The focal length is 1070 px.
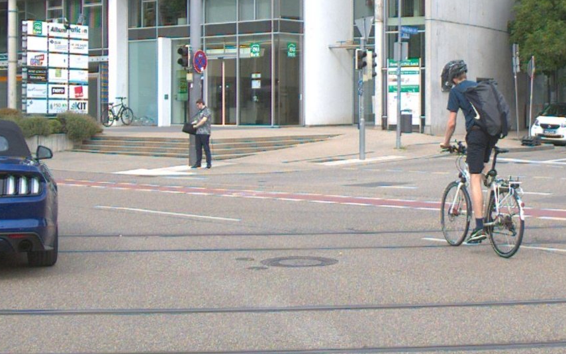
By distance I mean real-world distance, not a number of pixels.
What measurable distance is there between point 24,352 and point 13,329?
59 cm

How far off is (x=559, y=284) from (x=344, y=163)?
70.6 feet

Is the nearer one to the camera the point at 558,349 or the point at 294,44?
the point at 558,349

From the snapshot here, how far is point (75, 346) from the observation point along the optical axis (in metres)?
6.98

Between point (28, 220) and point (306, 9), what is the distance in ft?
111

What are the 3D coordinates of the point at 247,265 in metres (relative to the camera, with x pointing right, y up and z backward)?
(-0.34, -0.81, -10.45)

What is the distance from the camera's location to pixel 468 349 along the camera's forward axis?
6.65 metres

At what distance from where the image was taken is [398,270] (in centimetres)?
1007

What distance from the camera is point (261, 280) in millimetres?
9496

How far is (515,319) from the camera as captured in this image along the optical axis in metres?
7.69

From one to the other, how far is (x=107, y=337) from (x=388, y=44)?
35.2 meters

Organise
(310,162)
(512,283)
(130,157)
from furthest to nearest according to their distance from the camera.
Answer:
(130,157) → (310,162) → (512,283)

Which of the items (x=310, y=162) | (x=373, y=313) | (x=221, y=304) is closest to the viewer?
(x=373, y=313)

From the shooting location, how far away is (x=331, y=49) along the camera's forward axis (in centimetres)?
4331

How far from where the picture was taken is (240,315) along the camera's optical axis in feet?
25.7

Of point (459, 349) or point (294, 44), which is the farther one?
point (294, 44)

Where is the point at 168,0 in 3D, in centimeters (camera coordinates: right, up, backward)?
(-523, 769, -4846)

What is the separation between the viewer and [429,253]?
11.2 meters

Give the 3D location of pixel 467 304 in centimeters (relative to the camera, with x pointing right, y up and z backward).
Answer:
(140, -91, -813)

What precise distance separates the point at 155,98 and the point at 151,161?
47.8 ft

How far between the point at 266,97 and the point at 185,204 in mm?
32848

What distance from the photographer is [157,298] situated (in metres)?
8.68

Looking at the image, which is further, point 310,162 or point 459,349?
point 310,162
